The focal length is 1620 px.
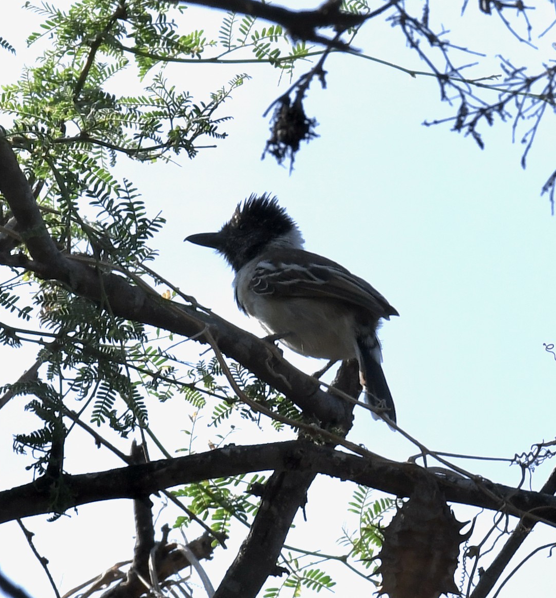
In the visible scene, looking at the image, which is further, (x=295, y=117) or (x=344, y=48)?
(x=295, y=117)

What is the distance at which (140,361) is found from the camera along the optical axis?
21.0 ft

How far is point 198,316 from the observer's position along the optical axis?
6512mm

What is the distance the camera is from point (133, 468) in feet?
18.4

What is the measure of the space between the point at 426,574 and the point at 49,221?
2.12 m

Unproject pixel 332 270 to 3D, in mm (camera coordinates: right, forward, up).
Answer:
(401, 11898, 207)

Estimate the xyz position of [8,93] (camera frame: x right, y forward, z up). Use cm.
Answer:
(-106, 636, 81)

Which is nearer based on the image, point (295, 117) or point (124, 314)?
point (295, 117)

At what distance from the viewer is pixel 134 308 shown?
6.09 metres

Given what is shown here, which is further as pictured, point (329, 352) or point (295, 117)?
point (329, 352)

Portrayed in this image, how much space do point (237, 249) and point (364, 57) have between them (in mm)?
7957

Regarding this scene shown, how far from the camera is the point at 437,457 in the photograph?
17.7ft

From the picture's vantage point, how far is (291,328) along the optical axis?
11.5 m

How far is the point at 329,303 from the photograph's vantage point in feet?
37.7

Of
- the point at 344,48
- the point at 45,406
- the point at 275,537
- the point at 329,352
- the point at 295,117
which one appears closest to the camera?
the point at 344,48

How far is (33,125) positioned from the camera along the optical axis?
5942 mm

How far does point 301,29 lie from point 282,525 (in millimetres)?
4503

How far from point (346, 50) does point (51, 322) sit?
3.56m

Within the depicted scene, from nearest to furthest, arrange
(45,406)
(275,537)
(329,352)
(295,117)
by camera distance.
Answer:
1. (295,117)
2. (45,406)
3. (275,537)
4. (329,352)

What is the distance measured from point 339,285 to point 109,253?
589 cm

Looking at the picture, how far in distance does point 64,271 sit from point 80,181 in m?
0.37

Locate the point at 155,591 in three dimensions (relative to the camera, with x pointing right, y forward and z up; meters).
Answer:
(-0.44, 5.83, -1.05)

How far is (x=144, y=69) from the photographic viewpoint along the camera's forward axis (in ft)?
21.8
